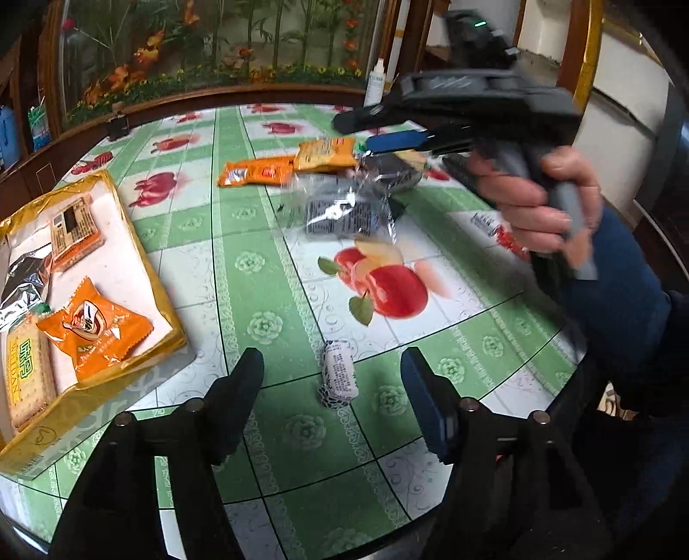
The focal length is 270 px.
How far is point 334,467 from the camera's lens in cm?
11.1

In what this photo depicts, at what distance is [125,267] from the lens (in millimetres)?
173

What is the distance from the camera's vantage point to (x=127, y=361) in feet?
0.31

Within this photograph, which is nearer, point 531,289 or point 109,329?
point 109,329

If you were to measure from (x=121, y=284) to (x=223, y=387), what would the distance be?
6.01 inches

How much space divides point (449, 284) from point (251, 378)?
0.588 ft

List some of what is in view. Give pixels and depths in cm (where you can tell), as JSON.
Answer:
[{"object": "table", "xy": [267, 275], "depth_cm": 19.1}, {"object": "small orange-edged packet", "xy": [75, 228]}, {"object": "cracker pack", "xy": [26, 383]}, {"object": "small white wrapped candy", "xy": [338, 379], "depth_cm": 12.6}, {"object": "orange snack packet", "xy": [92, 331]}, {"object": "yellow tray", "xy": [142, 254], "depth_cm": 14.4}]

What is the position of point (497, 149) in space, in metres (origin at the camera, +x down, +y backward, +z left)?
(-0.088, -0.135, -0.110)

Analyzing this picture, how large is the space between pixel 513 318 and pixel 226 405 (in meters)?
0.23

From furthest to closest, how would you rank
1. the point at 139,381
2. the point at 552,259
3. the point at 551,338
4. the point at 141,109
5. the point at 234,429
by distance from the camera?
the point at 141,109, the point at 551,338, the point at 552,259, the point at 139,381, the point at 234,429

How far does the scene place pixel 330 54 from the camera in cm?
105.7

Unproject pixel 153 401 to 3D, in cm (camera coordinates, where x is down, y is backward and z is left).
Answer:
(6.8, -11.5, 10.2)

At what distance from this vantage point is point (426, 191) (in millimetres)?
332

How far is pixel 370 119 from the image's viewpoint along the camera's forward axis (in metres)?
0.15

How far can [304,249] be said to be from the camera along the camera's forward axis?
0.21 metres

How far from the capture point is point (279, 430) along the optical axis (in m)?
0.12

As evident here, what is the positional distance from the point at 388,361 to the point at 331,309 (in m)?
0.05

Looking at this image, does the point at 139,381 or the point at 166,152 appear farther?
the point at 166,152
